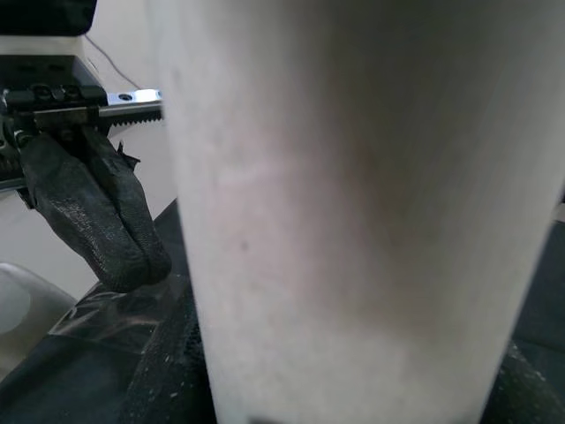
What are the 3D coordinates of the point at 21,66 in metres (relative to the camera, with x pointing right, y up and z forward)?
(-0.101, 0.055, 0.137)

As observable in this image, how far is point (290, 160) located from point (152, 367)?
0.044 metres

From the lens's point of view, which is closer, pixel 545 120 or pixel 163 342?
pixel 545 120

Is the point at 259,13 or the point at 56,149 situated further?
the point at 56,149

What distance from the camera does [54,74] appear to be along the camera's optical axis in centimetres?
14.3

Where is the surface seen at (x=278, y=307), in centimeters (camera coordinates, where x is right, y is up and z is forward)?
(-0.1, -1.5, 5.3)

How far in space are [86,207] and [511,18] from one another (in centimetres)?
12.5

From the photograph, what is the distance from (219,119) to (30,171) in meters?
0.113

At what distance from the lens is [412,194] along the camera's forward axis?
44mm

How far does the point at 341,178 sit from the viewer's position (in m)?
0.044

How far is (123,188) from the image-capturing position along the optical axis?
132mm

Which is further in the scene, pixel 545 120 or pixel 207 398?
pixel 207 398

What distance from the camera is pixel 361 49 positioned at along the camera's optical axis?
3.8 cm

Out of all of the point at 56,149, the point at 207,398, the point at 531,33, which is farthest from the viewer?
the point at 56,149

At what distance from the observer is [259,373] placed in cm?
5.8

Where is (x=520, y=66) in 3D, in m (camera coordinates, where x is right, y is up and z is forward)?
(0.026, 0.015, 0.039)

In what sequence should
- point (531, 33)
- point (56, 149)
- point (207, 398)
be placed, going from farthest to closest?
point (56, 149)
point (207, 398)
point (531, 33)

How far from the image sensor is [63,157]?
0.131 metres

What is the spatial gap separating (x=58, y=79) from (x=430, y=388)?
0.540ft

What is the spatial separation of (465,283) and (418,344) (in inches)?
0.47

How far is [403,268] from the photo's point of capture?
48mm

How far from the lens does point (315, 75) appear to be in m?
0.040

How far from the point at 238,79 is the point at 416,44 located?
20mm
